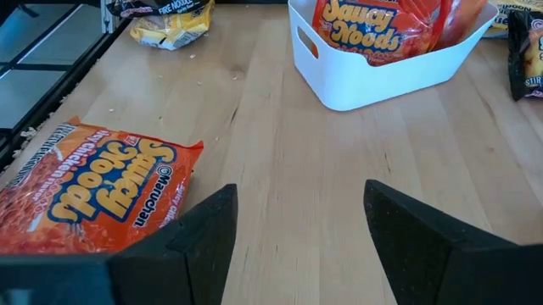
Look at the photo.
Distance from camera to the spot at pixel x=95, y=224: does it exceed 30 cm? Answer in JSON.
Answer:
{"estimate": false}
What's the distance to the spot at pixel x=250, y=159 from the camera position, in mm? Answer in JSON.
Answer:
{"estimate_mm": 278}
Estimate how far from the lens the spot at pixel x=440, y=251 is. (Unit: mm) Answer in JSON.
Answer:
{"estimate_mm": 63}
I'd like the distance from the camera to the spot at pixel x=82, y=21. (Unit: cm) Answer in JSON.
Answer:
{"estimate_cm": 210.3}
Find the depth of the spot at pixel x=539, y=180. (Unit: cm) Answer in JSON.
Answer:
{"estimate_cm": 24.8}
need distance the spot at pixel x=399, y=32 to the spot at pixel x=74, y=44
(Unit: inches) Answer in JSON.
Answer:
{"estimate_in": 89.6}
